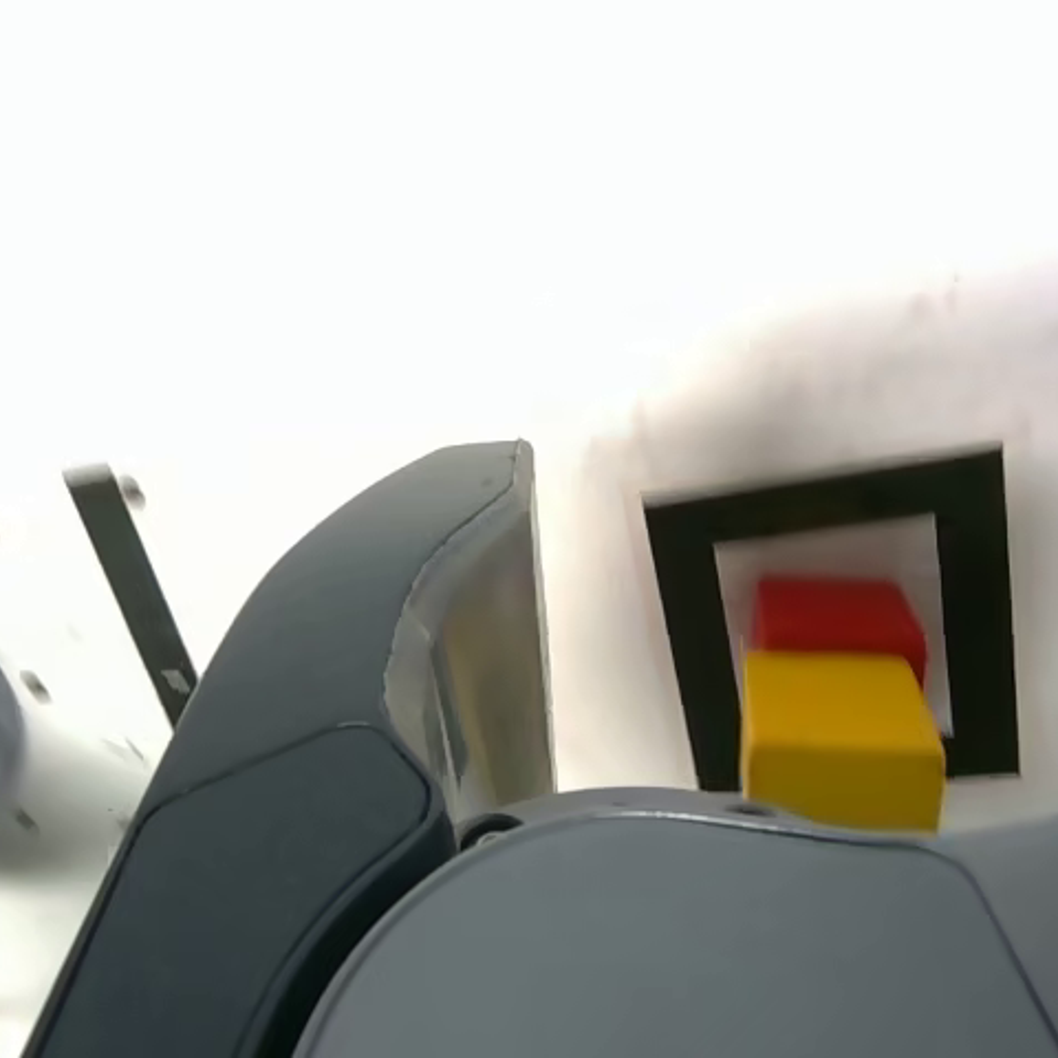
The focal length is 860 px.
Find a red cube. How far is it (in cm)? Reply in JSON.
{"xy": [803, 616], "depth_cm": 23.2}
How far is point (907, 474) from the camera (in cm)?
23.5
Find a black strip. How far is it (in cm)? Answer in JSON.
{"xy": [102, 508], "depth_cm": 29.3}
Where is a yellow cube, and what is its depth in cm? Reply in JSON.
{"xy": [843, 748], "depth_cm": 18.7}
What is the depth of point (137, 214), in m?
0.253
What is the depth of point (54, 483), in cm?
29.3
